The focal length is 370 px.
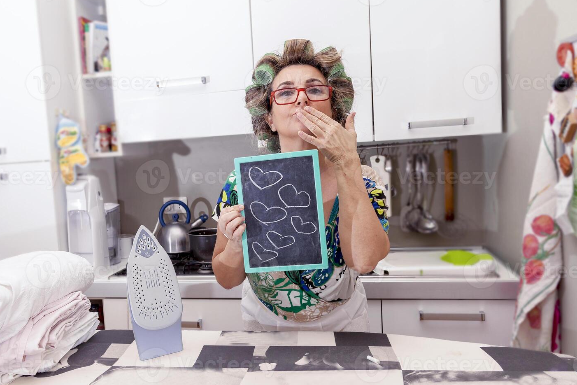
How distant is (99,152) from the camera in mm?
1226

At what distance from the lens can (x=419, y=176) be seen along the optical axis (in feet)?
4.74

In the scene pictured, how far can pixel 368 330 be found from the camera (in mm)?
1038

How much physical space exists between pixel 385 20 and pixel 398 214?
732mm

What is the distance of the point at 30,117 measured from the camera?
1.16m

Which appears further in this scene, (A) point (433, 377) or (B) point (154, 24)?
(B) point (154, 24)

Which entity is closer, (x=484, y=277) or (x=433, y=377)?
(x=433, y=377)

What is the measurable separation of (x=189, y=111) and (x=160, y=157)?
0.18 meters

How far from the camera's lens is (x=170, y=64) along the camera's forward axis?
117 centimetres

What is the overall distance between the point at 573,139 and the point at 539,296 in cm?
35

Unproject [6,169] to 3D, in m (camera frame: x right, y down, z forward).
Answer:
(-0.91, -0.07, 1.20)

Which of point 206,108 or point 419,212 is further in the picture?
point 419,212

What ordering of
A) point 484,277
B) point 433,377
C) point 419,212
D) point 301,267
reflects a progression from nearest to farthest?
point 433,377 < point 301,267 < point 484,277 < point 419,212

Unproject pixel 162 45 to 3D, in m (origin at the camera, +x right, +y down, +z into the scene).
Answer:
(-0.40, -0.46, 1.16)

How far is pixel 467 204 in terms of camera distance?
144 centimetres

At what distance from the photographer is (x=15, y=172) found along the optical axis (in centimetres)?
120

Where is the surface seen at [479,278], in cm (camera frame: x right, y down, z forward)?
(57, 26, 111)

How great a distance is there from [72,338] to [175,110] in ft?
2.34

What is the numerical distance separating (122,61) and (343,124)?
783 mm

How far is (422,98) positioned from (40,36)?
120cm

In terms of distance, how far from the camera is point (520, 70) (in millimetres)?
893

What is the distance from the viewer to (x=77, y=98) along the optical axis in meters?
1.20

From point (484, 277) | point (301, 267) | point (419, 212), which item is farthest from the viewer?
point (419, 212)
